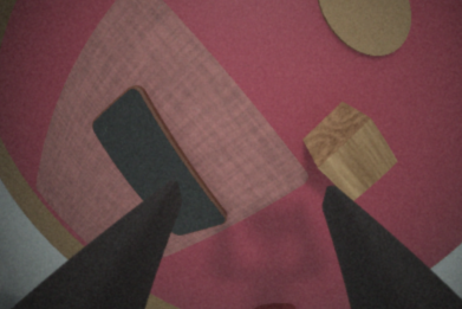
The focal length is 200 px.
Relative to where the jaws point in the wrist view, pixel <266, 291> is 286mm down.
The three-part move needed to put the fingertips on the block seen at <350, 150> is 61mm to the right, 4mm up and 38mm forward.
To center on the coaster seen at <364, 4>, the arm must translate right.
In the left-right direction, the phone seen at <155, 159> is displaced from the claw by 86mm to the left.
